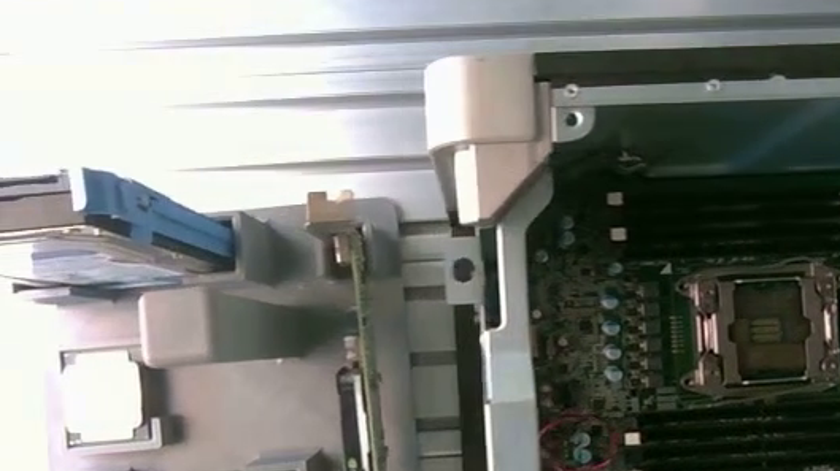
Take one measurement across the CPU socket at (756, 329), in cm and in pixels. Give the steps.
True size ≈ 8.4 cm
Endpoints: (696, 333), (838, 325)
Size in the image = sqrt((838 - 696)^2 + (333 - 325)^2) = 142 px
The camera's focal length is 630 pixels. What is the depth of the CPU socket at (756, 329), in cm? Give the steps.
Distance from the camera = focal length * true size / size in the image = 630 * 8.4 / 142 = 37.3 cm
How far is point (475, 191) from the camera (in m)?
0.218
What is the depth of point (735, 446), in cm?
36.2
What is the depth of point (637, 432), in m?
0.347
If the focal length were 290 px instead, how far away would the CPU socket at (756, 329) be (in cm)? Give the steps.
Distance from the camera = focal length * true size / size in the image = 290 * 8.4 / 142 = 17.2 cm
